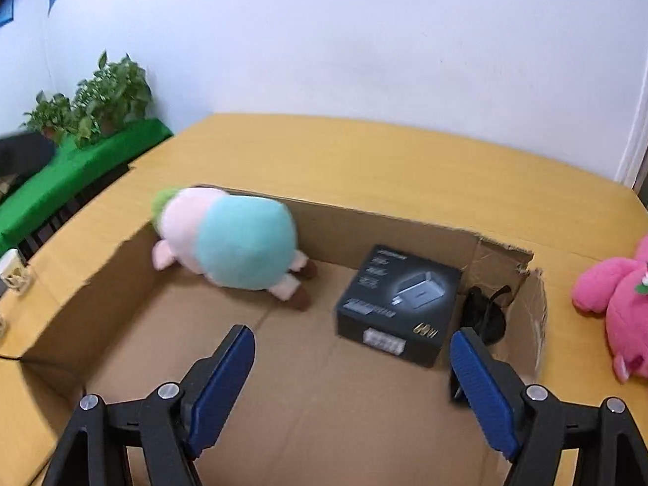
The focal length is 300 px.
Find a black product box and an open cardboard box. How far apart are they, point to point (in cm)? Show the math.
Black product box: at (401, 304), depth: about 26.2 cm
Open cardboard box: at (102, 289), depth: about 26.2 cm
Difference in the image plane: about 33.7 cm
Depth difference = 26.2 - 26.2 = 0.0 cm
Total distance = sqrt(difference in the image plane^2 + depth difference^2) = sqrt(33.7^2 + 0.0^2) = 33.7 cm
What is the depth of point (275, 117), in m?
0.838
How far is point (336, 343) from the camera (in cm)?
28.4
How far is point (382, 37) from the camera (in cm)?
62.4
